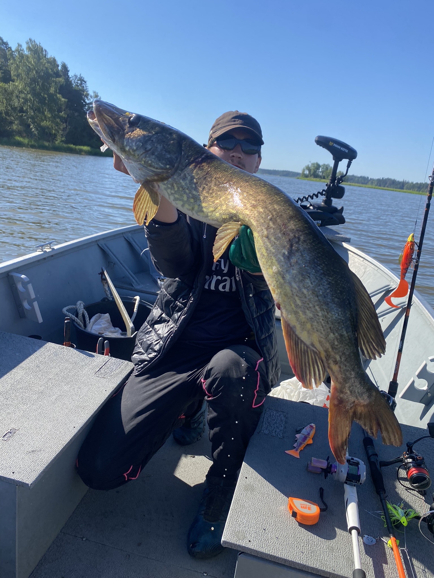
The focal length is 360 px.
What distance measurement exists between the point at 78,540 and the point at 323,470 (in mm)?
1389

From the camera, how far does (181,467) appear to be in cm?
254

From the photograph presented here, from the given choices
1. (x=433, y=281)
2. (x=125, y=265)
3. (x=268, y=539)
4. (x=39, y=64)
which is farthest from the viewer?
(x=39, y=64)

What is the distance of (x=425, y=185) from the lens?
3172 millimetres

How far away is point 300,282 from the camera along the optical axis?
5.30 ft

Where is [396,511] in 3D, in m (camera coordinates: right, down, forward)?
(0.84, 1.05, 1.69)

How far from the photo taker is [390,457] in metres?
2.08

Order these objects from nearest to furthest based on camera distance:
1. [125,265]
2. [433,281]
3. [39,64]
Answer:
[125,265] → [433,281] → [39,64]

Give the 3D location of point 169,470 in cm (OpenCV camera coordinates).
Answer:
(-33, 127, 250)

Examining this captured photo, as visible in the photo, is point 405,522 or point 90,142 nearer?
point 405,522

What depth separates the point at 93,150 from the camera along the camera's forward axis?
45.5 m

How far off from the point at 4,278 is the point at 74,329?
0.77m

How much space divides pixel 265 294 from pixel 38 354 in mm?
1587

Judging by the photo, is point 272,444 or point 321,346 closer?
point 321,346

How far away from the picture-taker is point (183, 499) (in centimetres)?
229

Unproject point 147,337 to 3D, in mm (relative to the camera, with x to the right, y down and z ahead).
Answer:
(-465, 329, 2412)

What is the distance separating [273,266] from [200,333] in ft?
2.82

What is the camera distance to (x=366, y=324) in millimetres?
1719

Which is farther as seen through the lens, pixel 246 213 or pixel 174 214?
pixel 174 214

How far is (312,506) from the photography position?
65.7 inches

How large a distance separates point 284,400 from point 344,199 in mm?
32620

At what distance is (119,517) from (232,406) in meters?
0.97

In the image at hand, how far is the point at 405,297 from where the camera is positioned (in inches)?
141
